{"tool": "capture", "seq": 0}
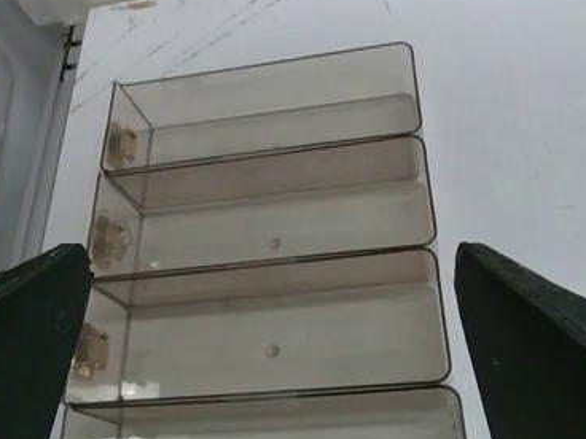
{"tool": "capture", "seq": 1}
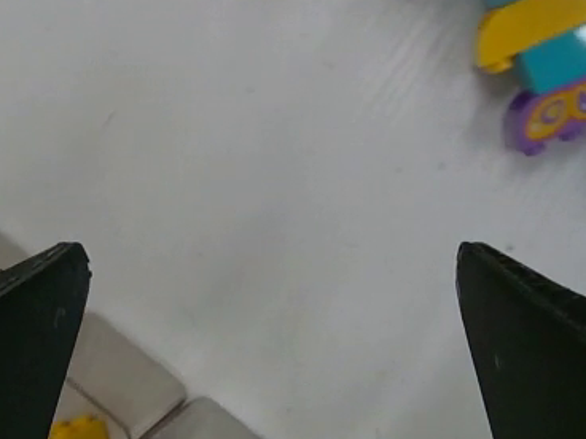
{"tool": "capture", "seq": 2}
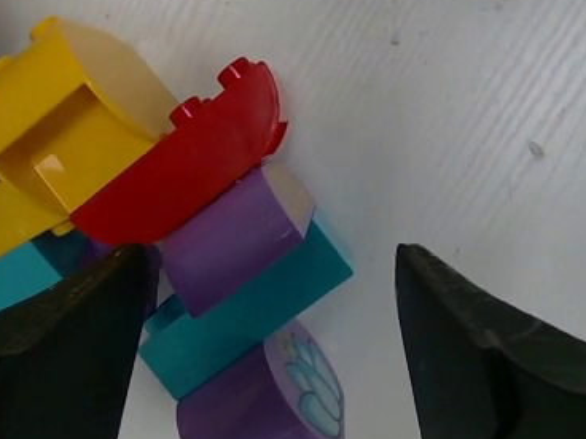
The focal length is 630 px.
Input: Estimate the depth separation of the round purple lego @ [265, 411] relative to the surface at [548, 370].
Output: 0.09 m
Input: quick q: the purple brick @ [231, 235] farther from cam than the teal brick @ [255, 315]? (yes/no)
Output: no
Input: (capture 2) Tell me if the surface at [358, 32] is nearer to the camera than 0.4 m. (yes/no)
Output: yes
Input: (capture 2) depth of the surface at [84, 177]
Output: 0.15 m
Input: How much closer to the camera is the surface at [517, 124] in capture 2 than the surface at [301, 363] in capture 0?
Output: 0.21 m
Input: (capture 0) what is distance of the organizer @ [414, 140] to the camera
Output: 0.43 m
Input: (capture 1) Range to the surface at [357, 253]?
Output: 0.31 m
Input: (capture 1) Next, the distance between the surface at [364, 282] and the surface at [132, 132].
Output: 0.15 m
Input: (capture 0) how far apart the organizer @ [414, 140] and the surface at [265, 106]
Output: 0.14 m
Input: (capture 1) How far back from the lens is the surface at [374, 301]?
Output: 0.31 m
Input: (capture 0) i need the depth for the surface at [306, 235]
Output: 0.45 m
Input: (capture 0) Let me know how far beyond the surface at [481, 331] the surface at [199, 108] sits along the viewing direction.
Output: 0.38 m
